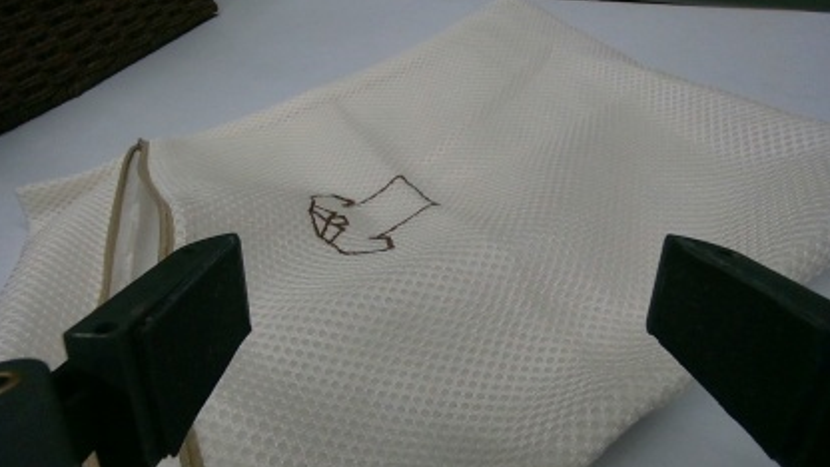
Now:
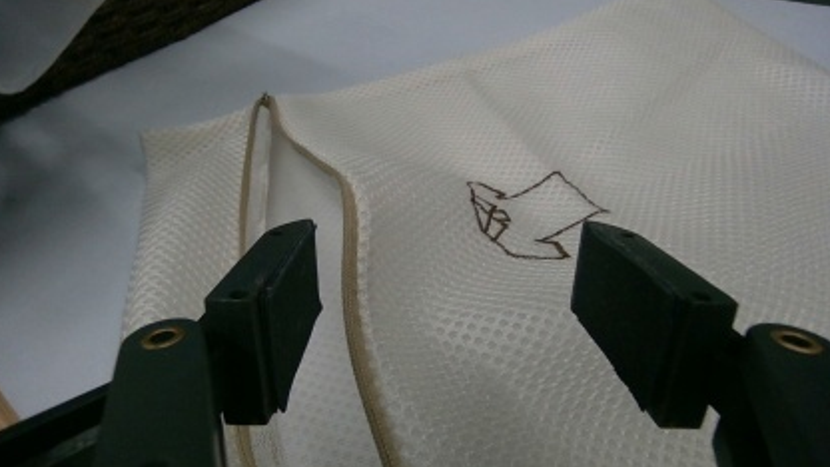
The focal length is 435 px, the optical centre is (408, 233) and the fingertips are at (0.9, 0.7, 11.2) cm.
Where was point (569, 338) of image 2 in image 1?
[378, 316]
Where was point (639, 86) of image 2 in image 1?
[479, 92]
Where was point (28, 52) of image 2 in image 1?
out of view
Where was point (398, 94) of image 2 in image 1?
[267, 125]
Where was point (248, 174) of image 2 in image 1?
[118, 215]
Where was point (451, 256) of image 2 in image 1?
[282, 261]
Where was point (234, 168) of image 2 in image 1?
[105, 211]
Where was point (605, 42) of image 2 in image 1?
[453, 57]
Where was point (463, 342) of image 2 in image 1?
[282, 332]
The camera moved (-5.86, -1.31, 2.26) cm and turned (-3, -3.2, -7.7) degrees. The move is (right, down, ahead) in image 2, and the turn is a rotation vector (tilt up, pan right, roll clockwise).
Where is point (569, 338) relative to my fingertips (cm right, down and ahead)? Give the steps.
Same point in image 1: (378, 316)
Lens distortion: small
With the camera's turn undone = (378, 316) rotated by (3, 3.2, 7.7) degrees = (393, 289)
Disparity in x = 393 - 569 = -176 px
Pixels from centre = 393 - 408 = -15 px
Depth = (focal length * move right - pixels from centre * move ahead) / disparity = (435 * (-5.86) - (-15) * 2.26) / (-176) = (-2549.1 - (-33.9)) / (-176) = -2515.2 / (-176) = 14.3 cm
Right of the camera = (x - centre x) * depth / focal length = (569 - 408) * 14.3 / 435 = 5.3 cm
Down from the camera = (y - centre y) * depth / focal length = (338 - 233) * 14.3 / 435 = 3.5 cm
Offset = (right, down, depth) - fingertips = (5.3, 3.5, 14.3) - (0.9, 0.7, 11.2) = (4.4, 2.8, 3.1) cm
Would closing now pinch that exact spot? no
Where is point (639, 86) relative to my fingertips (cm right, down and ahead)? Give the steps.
Same point in image 1: (479, 92)
Lens distortion: small
With the camera's turn undone = (479, 92) rotated by (3, 3.2, 7.7) degrees = (526, 77)
Disparity in x = 526 - 639 = -113 px
Pixels from centre = 526 - 408 = 118 px
Depth = (focal length * move right - pixels from centre * move ahead) / disparity = (435 * (-5.86) - 118 * 2.26) / (-113) = (-2549.1 - 266.68) / (-113) = -2815.78 / (-113) = 24.9 cm
Right of the camera = (x - centre x) * depth / focal length = (639 - 408) * 24.9 / 435 = 13.2 cm
Down from the camera = (y - centre y) * depth / focal length = (86 - 233) * 24.9 / 435 = -8.4 cm
Offset = (right, down, depth) - fingertips = (13.2, -8.4, 24.9) - (0.9, 0.7, 11.2) = (12.3, -9.1, 13.7) cm
Would closing now pinch that exact spot? no
